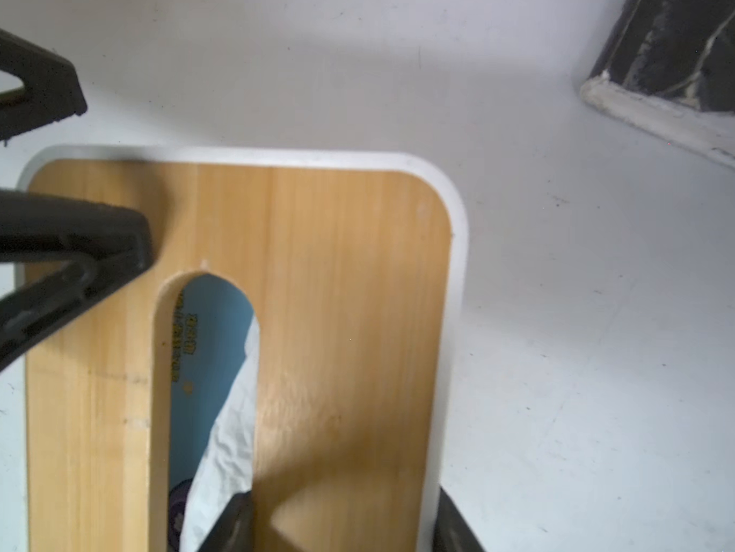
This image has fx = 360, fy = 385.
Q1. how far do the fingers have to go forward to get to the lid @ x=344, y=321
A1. 0.9 cm or so.

